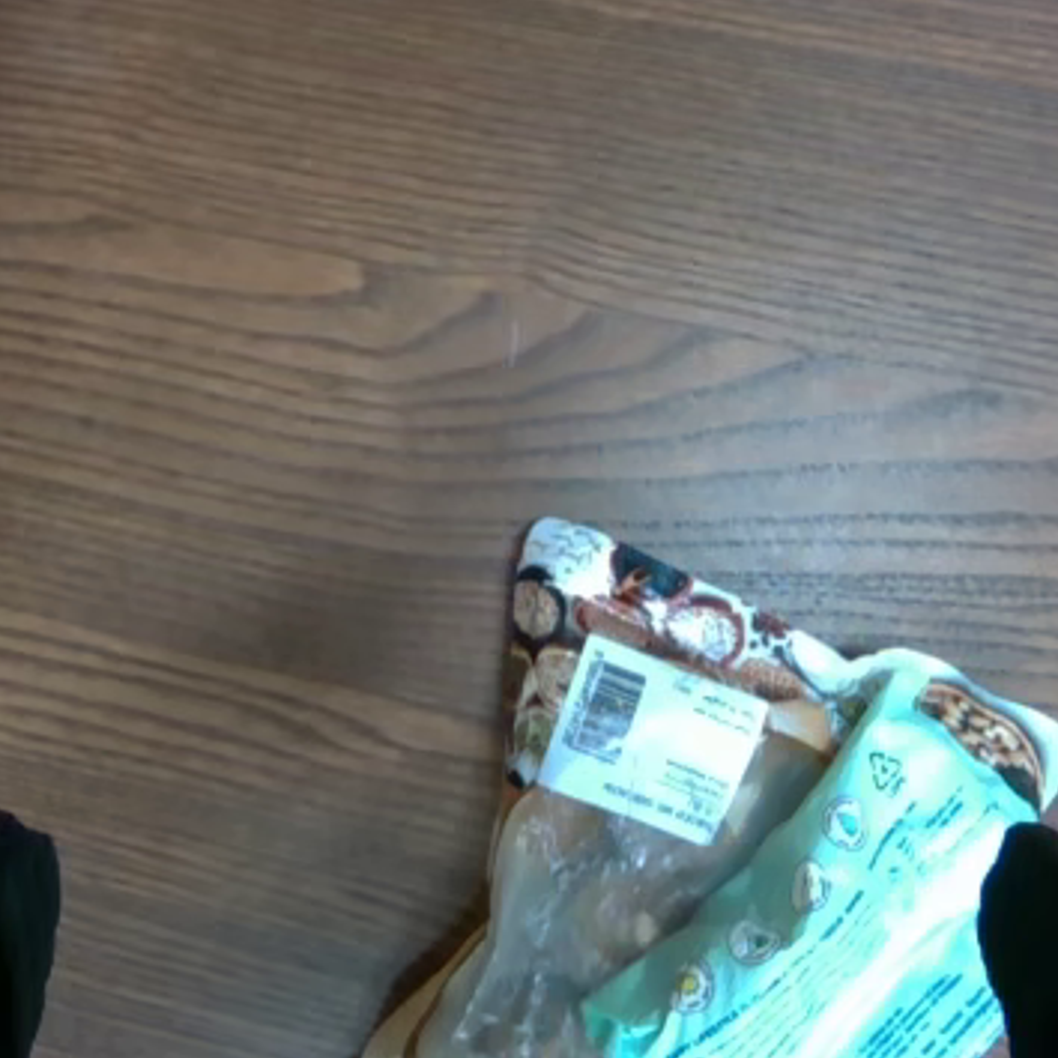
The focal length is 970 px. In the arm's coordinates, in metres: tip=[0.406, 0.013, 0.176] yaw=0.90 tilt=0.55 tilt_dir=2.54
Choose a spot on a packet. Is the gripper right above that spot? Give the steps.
Packet: at (685, 895)
Spot straight below the gripper: (526, 715)
Error right in the picture ≈ 0.039 m
Error up in the picture ≈ -0.043 m
Picture right, in the arm's axes = (cos(yaw), sin(yaw)) = (cos(0.90), sin(0.90)) = (0.622, 0.783)
Picture up, in the arm's axes = (-sin(yaw), cos(yaw)) = (-0.783, 0.622)
Move = error right × picture right + error up × picture up = 0.039 × (0.622, 0.783) + (-0.043) × (-0.783, 0.622) = (0.058, 0.004) m
Target = tip + move = (0.406, 0.013) + (0.058, 0.004) = (0.464, 0.017) m
Distance to move = √(0.058² + 0.004²) = 0.058 m
Lined up (within 0.02 m)? 0.058 ≥ 0.02, so no
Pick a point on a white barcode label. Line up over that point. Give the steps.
White barcode label: at (659, 730)
Spot straight below the gripper: (526, 715)
Error right in the picture ≈ 0.033 m
Error up in the picture ≈ -0.003 m
Picture right, in the arm's axes = (cos(yaw), sin(yaw)) = (cos(0.90), sin(0.90)) = (0.622, 0.783)
Picture up, in the arm's axes = (-sin(yaw), cos(yaw)) = (-0.783, 0.622)
Move = error right × picture right + error up × picture up = 0.033 × (0.622, 0.783) + (-0.003) × (-0.783, 0.622) = (0.023, 0.024) m
Target = tip + move = (0.406, 0.013) + (0.023, 0.024) = (0.429, 0.037) m
Distance to move = √(0.023² + 0.024²) = 0.033 m
Lined up before moving (within 0.02 m)? 0.033 ≥ 0.02, so no
